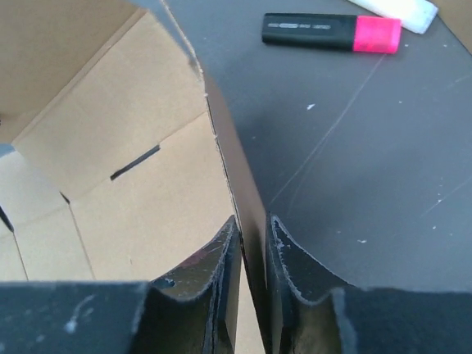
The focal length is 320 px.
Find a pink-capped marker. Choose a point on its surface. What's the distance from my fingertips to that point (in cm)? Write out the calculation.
Where the fingertips would meet: at (254, 221), depth ≈ 14.9 cm
Pink-capped marker: at (363, 34), depth ≈ 24.0 cm
Ahead = object depth - fingertip depth = 24.0 - 14.9 = 9.1 cm
Right of the fingertips ≈ 8.0 cm
Down from the fingertips ≈ -12.9 cm
Straight-line distance = √(ahead² + right² + down²) = √(9.1² + 8.0² + (-12.9)²) = 17.7 cm
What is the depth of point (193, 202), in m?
0.236
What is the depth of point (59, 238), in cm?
26.9
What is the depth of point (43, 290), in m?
0.033
